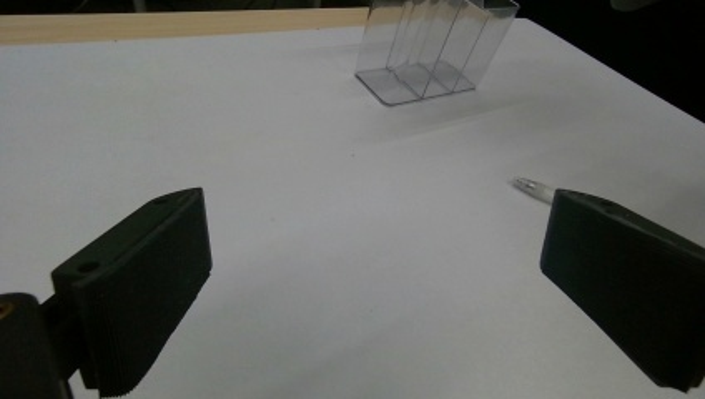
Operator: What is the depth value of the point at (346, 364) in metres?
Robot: Approx. 0.177 m.
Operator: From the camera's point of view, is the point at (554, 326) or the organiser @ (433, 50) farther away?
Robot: The organiser @ (433, 50).
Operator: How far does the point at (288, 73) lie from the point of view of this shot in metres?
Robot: Approx. 0.335 m.
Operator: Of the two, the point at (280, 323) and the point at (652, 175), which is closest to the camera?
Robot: The point at (280, 323).
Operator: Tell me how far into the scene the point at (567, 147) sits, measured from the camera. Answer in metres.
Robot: Approx. 0.354 m.
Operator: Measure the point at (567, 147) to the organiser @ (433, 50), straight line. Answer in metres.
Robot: Approx. 0.164 m.
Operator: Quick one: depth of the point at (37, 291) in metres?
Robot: Approx. 0.168 m.
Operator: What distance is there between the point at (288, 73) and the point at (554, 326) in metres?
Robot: Approx. 0.290 m.
